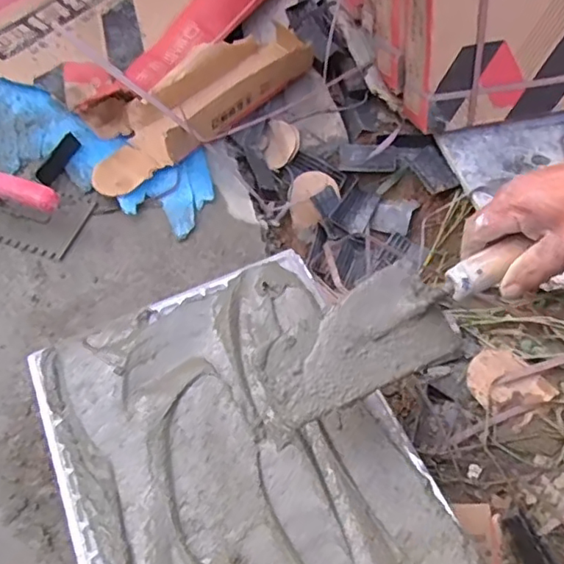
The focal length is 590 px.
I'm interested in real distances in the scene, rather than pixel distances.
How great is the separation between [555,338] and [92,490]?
577mm

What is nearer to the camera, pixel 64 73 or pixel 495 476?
pixel 495 476

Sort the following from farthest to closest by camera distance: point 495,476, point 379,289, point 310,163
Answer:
point 310,163 → point 495,476 → point 379,289

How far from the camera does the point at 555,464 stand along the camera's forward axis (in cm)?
69.5

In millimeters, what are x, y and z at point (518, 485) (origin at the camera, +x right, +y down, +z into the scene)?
(276, 238, 686)

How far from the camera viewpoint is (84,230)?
2.758 ft

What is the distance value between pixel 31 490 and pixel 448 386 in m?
0.517

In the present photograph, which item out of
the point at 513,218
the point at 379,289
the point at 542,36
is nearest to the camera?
the point at 513,218

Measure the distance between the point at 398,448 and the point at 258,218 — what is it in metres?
0.443

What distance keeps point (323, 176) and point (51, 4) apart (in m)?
0.614

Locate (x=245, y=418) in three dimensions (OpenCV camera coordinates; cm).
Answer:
(-3.4, 12.7, 54.6)

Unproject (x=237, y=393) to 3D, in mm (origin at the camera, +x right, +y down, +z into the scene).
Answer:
(-42, 106, 559)

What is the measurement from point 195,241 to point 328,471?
0.416 metres

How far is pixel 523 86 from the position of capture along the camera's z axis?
824 mm

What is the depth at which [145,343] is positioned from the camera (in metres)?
0.589

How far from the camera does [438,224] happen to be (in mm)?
855

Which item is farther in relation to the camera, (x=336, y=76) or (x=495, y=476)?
(x=336, y=76)

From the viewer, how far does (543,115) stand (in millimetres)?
865

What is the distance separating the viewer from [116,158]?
34.33 inches

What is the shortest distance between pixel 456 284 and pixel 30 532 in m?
0.526

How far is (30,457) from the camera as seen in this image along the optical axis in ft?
2.237

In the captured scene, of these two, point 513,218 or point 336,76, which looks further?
point 336,76

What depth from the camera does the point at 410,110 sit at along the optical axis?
884 millimetres
